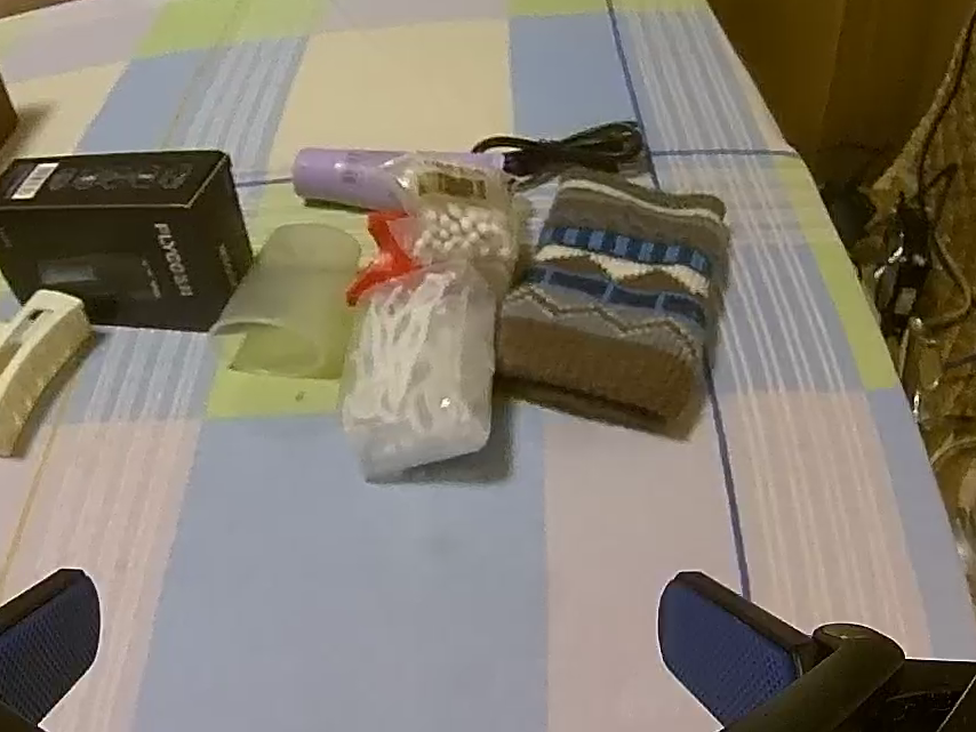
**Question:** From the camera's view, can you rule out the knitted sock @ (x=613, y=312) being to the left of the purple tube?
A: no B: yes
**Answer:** B

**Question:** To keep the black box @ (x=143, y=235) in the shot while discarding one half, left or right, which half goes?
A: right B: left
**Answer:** A

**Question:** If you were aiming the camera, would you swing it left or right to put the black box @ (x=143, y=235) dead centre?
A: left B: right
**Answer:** A

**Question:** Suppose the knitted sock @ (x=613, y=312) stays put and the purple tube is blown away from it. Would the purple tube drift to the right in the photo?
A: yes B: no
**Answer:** B

